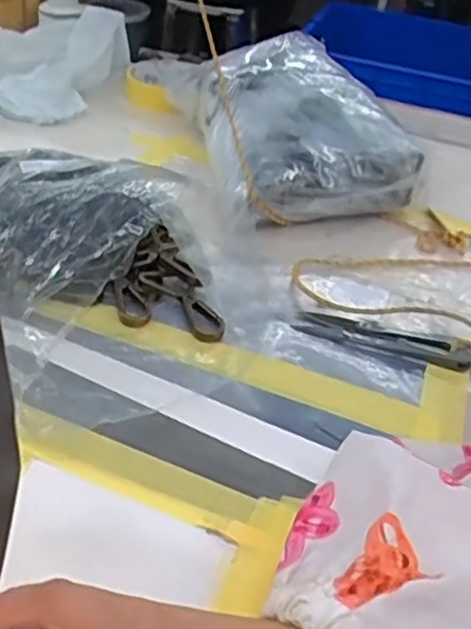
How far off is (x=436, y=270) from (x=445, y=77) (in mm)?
1655

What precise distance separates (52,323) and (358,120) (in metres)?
0.28

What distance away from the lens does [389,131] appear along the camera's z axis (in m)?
0.54

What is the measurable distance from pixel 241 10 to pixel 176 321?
87.01 inches

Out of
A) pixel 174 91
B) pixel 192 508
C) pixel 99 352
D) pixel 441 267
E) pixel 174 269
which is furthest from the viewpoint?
pixel 174 91

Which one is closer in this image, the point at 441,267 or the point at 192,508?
the point at 192,508

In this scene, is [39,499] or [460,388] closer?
[39,499]

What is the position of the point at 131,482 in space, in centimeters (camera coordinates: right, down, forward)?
(-4.7, 7.5, 32.8)

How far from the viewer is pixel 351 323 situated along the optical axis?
0.43m

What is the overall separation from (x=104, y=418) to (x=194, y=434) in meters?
0.04

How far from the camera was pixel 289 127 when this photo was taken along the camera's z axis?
1.693ft

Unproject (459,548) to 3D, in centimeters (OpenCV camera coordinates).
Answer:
(7.0, 7.3, 22.9)

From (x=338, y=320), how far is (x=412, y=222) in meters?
0.17

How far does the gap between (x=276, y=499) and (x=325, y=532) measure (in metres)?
0.07

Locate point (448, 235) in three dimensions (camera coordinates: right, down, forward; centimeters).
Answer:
(16.1, -6.0, 53.5)

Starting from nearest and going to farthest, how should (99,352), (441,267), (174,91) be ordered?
(99,352)
(441,267)
(174,91)

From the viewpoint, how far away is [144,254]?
1.476 feet

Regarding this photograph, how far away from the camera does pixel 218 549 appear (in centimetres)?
30.7

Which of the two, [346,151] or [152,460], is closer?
[152,460]

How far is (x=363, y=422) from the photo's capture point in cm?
37.4

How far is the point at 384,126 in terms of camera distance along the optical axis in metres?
0.54

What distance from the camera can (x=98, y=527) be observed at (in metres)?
0.31

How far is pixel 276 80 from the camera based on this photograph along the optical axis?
0.54 meters
